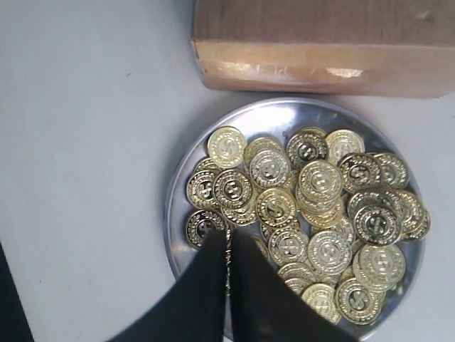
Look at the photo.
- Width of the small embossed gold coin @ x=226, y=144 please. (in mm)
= 32
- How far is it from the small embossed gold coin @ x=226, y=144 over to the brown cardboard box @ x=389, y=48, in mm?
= 141
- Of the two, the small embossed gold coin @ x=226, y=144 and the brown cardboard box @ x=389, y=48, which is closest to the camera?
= brown cardboard box
